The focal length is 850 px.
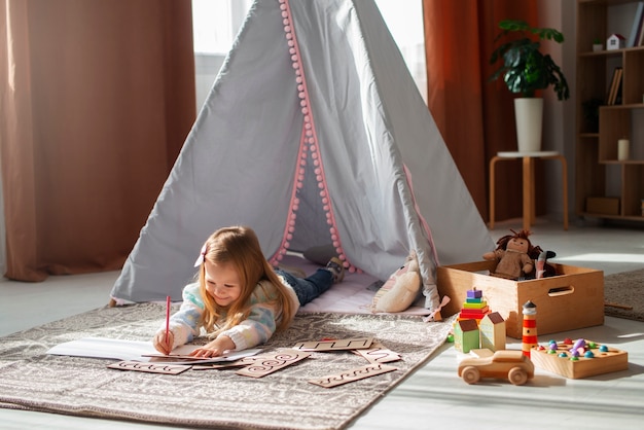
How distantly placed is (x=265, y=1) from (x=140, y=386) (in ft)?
5.33

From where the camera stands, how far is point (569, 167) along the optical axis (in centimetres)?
540

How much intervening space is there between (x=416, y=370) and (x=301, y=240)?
162cm

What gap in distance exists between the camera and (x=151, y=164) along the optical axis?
3.97m

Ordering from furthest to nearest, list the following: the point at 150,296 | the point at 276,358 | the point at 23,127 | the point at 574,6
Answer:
1. the point at 574,6
2. the point at 23,127
3. the point at 150,296
4. the point at 276,358

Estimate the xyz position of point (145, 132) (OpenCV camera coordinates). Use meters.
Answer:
(-0.82, -0.38, 3.93)

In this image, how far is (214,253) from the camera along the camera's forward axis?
234cm

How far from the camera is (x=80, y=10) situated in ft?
12.3

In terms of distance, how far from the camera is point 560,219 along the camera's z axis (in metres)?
5.44

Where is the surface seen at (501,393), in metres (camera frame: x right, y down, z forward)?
(0.40, 0.40, 1.90)

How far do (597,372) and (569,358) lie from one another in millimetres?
78

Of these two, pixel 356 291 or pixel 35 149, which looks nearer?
pixel 356 291

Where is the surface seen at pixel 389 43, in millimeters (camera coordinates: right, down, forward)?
(252, -641, 3168)

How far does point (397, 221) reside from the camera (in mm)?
2924

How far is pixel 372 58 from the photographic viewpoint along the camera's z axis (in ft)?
9.52

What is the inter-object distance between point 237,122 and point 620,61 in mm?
2938

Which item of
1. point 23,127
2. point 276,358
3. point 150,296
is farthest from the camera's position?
point 23,127

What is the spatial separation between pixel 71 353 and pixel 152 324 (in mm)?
385

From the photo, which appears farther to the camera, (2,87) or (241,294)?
(2,87)

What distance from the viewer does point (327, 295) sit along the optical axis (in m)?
2.99

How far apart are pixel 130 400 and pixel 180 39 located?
245 cm

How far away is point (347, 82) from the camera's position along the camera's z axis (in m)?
3.02

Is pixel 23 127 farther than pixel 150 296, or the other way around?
pixel 23 127
